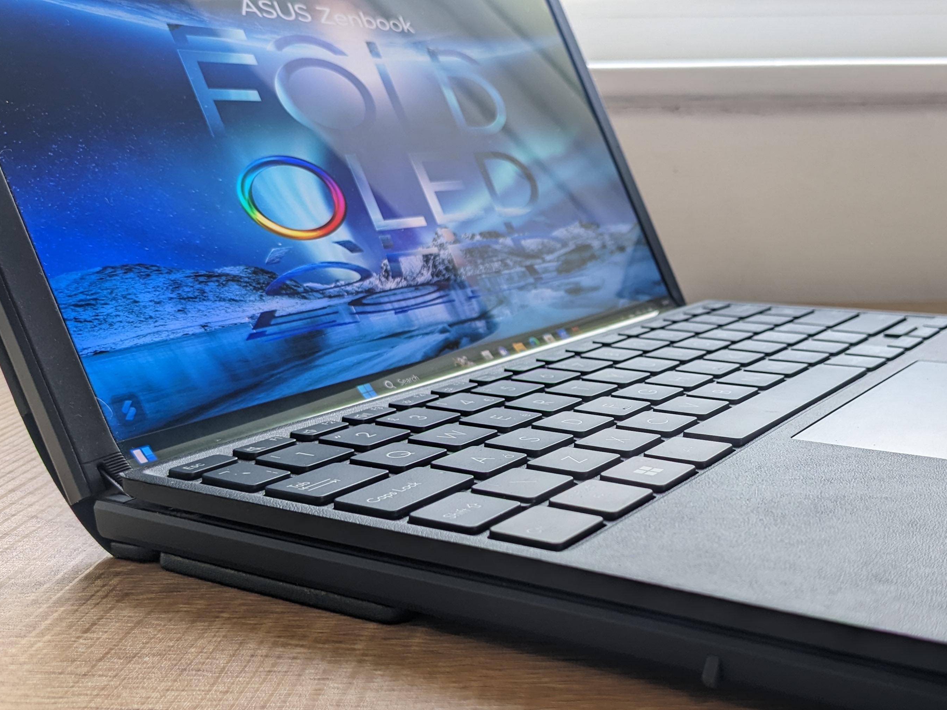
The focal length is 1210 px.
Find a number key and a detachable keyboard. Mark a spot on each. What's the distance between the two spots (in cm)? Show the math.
Number key: at (364, 437), depth ~ 26.6 cm
Detachable keyboard: at (568, 422), depth ~ 27.4 cm
Gap across the image ~ 4.4 cm
Depth gap = 27.4 - 26.6 = 0.8 cm
Distance = sqrt(gap across the image**2 + depth gap**2) = sqrt(4.4**2 + 0.8**2) = 4.5 cm
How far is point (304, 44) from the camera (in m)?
0.351
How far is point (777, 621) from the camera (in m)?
0.187
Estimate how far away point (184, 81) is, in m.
0.309
